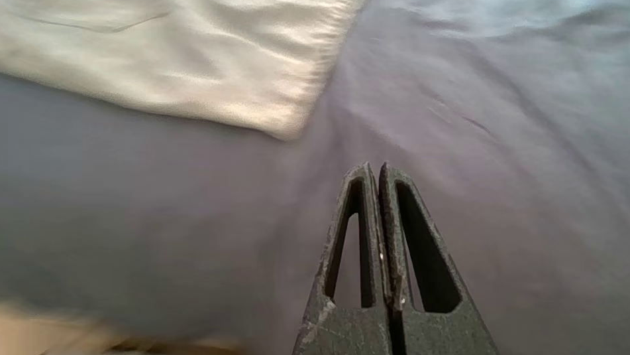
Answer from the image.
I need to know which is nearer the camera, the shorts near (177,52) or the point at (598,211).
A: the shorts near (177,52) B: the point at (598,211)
B
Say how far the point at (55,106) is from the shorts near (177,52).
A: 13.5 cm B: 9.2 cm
A
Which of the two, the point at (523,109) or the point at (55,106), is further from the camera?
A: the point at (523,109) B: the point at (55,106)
B
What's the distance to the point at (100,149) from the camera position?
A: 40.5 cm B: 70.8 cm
A
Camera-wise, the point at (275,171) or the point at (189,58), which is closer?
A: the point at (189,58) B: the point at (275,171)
B
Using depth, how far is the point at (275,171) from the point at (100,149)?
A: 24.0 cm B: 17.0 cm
B
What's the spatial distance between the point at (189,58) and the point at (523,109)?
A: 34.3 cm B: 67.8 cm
A
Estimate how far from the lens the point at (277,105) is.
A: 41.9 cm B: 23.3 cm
A
